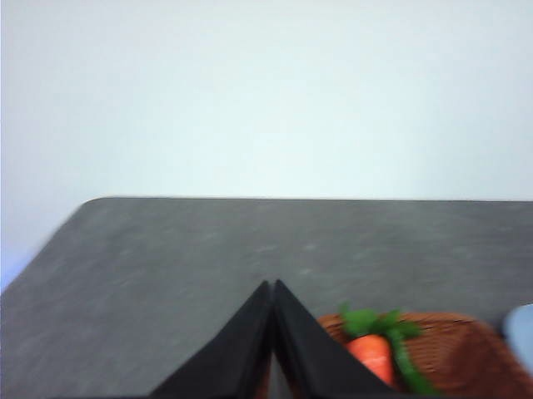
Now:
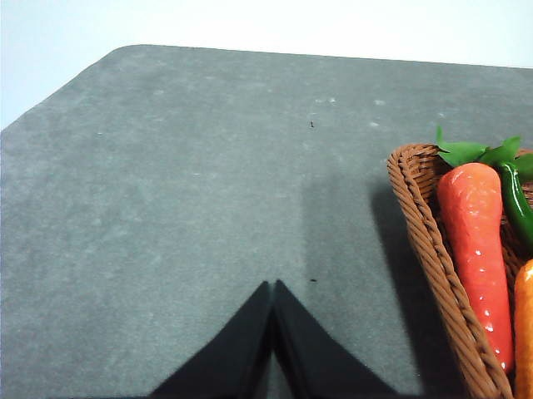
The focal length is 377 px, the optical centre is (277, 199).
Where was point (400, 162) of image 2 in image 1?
hidden
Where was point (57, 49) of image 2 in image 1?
[26, 203]
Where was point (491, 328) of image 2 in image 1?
out of view
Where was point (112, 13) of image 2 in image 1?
[80, 174]
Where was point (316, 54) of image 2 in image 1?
[258, 197]
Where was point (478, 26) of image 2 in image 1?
[382, 173]
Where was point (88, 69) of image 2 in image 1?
[59, 229]
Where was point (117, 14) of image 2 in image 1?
[85, 175]
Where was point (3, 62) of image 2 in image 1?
out of view
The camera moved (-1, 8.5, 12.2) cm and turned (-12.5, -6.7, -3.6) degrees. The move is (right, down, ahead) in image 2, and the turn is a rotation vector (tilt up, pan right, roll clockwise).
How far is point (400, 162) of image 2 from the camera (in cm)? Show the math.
Match in image 1: hidden, so can't triangulate
Estimated depth ≈ 28.5 cm
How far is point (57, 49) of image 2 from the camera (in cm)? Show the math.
Match in image 1: (26, 203)
Lens distortion: small
Corrected for the turn = (26, 203) rotated by (12.5, 6.7, 3.6) degrees = (83, 108)
Parallax in y = 108 - 49 = 59 px
Pixels from centre = 108 - 199 = -91 px
Depth = (focal length × move down - pixels from centre × move ahead) / parallax = (377 × 8.5 - (-91) × 12.2) / 59 = (3204.5 - (-1110.2)) / 59 = 4314.7 / 59 = 73.1 cm
